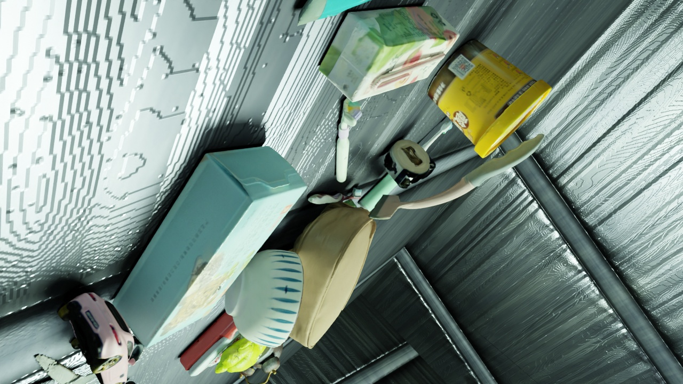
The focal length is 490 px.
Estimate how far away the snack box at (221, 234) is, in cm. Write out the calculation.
Edges: (277, 151), (133, 333)
Actual size ≈ 18.4 cm
Apparent size = √((277 − 133)² + (333 − 151)²) = 232 px
Depth = focal length × actual size / apparent size = 490 × 18.4 / 232 = 38.9 cm
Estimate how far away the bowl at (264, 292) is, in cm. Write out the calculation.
Edges: (267, 250), (267, 347)
Actual size ≈ 11.6 cm
Apparent size = 347 − 250 = 97 px
Depth = focal length × actual size / apparent size = 490 × 11.6 / 97 = 58.6 cm
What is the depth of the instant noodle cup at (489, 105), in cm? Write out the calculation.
Edges: (475, 151), (544, 81)
Actual size ≈ 12.7 cm
Apparent size = √((544 − 475)² + (151 − 81)²) = 98 px
Depth = focal length × actual size / apparent size = 490 × 12.7 / 98 = 63.5 cm
